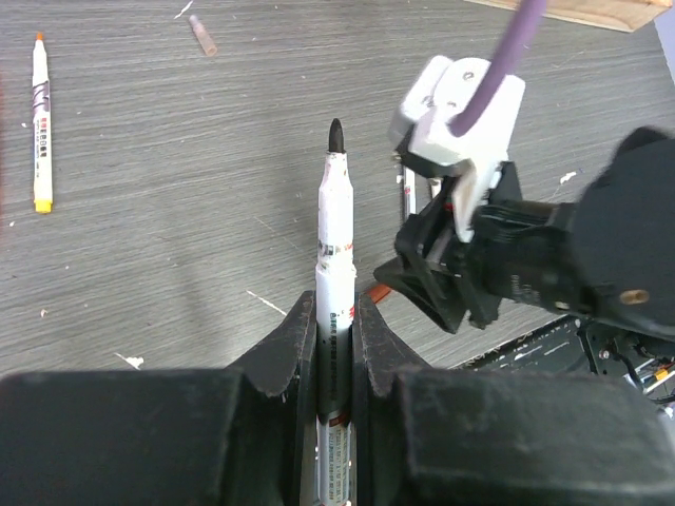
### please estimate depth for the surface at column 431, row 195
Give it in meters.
The camera is 0.416 m from the surface at column 431, row 195.

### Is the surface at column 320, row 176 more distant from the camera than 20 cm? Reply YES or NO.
YES.

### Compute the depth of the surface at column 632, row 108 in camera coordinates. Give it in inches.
Depth: 22.2 in.

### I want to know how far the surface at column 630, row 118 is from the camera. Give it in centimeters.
55.8 cm from the camera.

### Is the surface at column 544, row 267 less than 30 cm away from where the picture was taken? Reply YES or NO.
YES.

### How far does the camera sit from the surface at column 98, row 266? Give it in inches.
I'd estimate 11.7 in.

